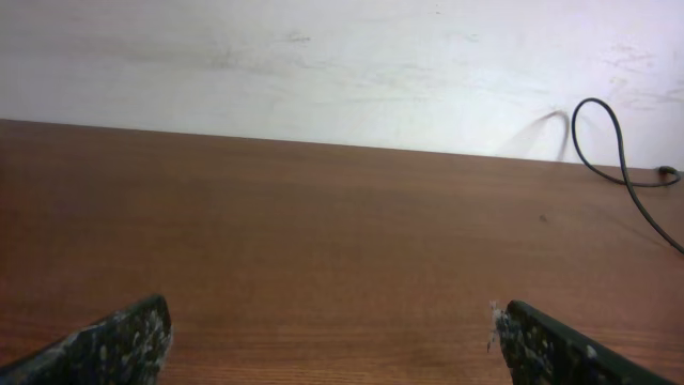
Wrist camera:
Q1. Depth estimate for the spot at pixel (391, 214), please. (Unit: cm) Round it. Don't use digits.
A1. Forty-five centimetres.

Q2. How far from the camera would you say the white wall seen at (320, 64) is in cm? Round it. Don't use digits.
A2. Fifty-seven centimetres.

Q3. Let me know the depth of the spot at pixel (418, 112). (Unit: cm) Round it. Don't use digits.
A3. Sixty-one centimetres.

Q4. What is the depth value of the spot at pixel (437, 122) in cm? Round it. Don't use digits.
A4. Sixty-two centimetres.

